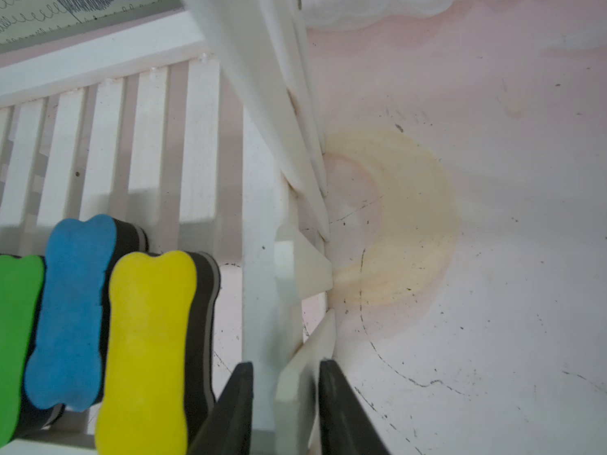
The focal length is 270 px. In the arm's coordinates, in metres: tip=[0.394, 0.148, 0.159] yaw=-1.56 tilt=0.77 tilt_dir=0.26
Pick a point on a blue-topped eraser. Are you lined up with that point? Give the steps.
Blue-topped eraser: at (86, 246)
Where the gripper would land if lowered straight down: (283, 376)
Offset right in the image ≈ -0.085 m
Offset up in the image ≈ 0.044 m
Image right, in the arm's axes = (cos(yaw), sin(yaw)) = (cos(-1.56), sin(-1.56)) = (0.011, -1.000)
Image up, in the arm's axes = (-sin(yaw), cos(yaw)) = (1.000, 0.011)
Move = offset right · image right + offset up · image up = -0.085 · (0.011, -1.000) + 0.044 · (1.000, 0.011) = (0.043, 0.085) m
Target = tip + move = (0.394, 0.148) + (0.043, 0.085) = (0.437, 0.233) m
Length of the move = √(0.043² + 0.085²) = 0.095 m
Lined up (within 0.02 m)? 0.095 ≥ 0.02, so no
